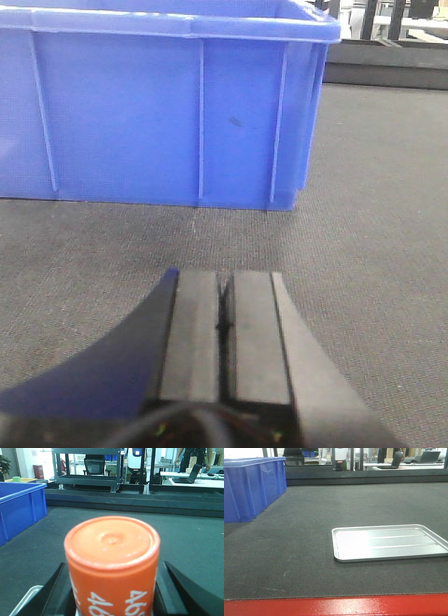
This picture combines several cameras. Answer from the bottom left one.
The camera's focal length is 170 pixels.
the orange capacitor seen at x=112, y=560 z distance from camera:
7.2 centimeters.
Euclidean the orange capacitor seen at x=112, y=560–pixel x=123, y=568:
0.6 centimeters.
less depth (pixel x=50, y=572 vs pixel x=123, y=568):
Pixel x=123, y=568.
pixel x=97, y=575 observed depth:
7.1 centimeters.
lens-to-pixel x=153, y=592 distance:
8.6 centimeters.
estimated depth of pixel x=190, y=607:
7.1 centimeters.
